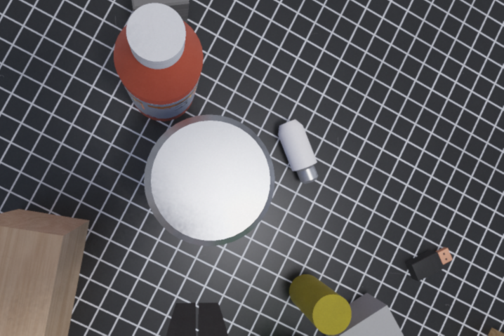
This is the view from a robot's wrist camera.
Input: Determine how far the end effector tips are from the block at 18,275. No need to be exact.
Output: 16 cm
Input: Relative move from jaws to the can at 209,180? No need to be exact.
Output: right by 1 cm, then up by 1 cm, then forward by 9 cm
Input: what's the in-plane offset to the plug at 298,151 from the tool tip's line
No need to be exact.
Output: right by 8 cm, then up by 0 cm
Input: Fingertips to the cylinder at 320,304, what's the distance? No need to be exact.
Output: 18 cm
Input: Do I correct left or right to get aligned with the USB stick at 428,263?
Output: right
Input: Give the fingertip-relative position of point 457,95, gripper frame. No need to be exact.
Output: right by 25 cm, then up by 4 cm, then forward by 24 cm
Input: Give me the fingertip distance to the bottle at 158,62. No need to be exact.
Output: 12 cm
